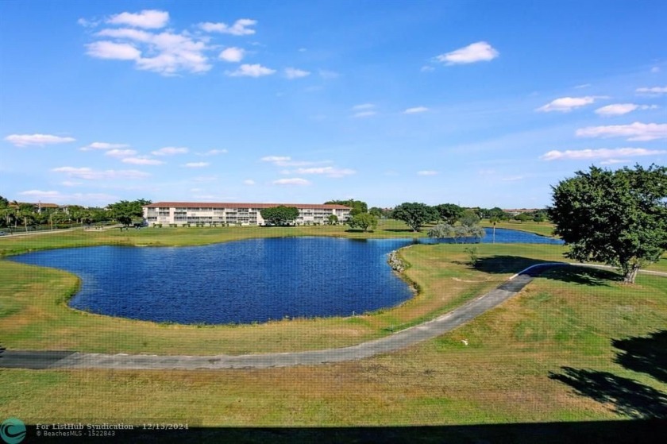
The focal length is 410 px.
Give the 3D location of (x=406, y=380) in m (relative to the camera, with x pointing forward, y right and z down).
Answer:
(24.20, 4.36, 9.38)

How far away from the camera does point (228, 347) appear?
1181 inches

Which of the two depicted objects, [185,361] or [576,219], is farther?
[576,219]

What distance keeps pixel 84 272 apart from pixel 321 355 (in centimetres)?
6009

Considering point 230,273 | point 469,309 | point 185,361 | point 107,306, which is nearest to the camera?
point 185,361

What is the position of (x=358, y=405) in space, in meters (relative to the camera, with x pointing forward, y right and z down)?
(20.88, 1.28, 9.40)

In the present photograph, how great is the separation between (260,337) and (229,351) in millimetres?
4700

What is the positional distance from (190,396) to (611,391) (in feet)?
77.6

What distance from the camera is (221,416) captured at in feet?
63.9

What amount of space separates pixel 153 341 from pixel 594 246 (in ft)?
157

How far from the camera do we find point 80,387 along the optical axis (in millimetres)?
22359

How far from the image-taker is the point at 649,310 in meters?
38.8

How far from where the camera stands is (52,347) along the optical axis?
29500 mm

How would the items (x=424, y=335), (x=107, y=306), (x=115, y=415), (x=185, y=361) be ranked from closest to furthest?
(x=115, y=415), (x=185, y=361), (x=424, y=335), (x=107, y=306)

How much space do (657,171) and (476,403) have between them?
1650 inches

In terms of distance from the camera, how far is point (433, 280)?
197 feet

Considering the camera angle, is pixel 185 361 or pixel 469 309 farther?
pixel 469 309

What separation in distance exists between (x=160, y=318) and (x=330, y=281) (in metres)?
28.1

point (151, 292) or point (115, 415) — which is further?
point (151, 292)

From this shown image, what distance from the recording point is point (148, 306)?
156 ft

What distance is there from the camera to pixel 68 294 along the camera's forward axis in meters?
51.7

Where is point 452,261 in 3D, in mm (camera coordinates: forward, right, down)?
(79062, 23030, 7702)

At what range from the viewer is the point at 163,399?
827 inches
